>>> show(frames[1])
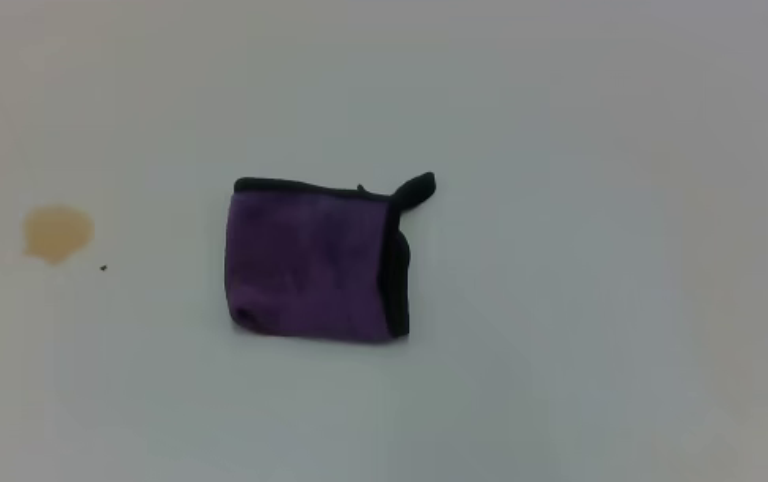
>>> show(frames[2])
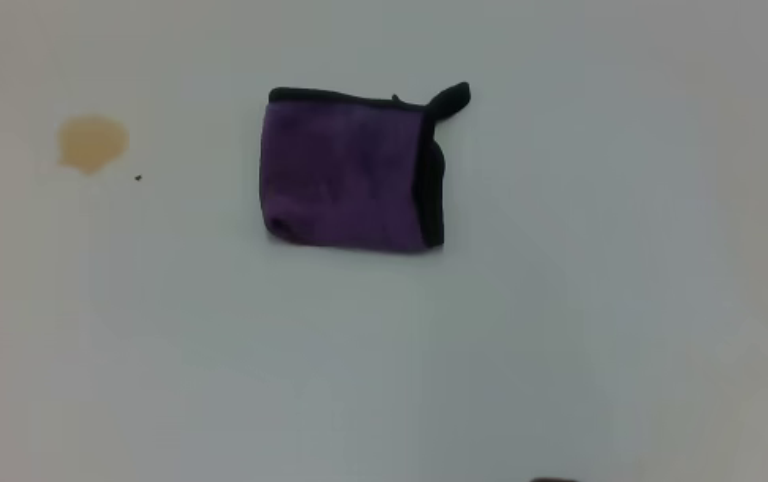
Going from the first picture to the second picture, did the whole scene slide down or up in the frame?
Up.
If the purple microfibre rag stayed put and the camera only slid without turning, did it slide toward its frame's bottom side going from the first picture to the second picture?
Yes.
